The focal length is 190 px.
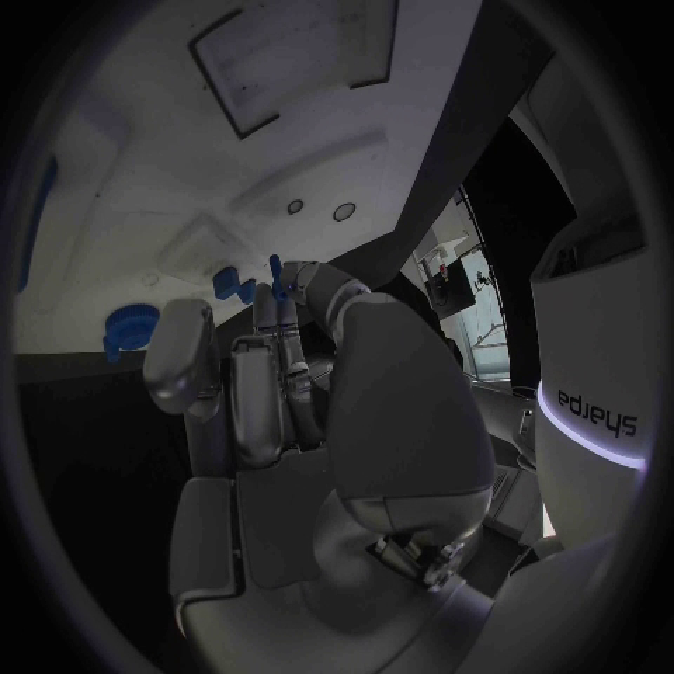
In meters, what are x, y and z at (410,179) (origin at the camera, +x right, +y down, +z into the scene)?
(0.079, -0.126, 0.155)

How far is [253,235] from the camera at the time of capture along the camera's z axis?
0.134m

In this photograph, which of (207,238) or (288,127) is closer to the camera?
(288,127)

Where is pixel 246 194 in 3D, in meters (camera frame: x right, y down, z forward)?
(-0.054, -0.072, 0.100)

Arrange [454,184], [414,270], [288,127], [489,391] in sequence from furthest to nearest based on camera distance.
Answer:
[414,270]
[489,391]
[454,184]
[288,127]

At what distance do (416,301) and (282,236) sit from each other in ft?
4.450

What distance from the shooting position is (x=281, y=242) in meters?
0.161

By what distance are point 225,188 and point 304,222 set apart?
2.82 inches

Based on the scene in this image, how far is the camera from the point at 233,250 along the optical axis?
0.137 meters

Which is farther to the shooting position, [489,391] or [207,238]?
[489,391]

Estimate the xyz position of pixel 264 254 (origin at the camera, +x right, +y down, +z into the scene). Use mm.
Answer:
(-64, -62, 166)

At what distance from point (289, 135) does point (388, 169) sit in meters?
0.093

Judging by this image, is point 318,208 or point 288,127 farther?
point 318,208

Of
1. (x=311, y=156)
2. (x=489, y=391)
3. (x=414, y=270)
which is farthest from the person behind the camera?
(x=414, y=270)

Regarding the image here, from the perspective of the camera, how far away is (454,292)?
4.914 ft

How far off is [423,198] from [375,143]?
0.137m

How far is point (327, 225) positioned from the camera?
0.168 metres

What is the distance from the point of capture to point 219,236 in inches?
4.59

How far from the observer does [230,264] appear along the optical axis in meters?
0.150

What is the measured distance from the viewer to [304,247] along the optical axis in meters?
0.191

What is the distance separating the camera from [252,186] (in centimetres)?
9.7

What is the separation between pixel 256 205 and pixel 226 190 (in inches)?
0.89
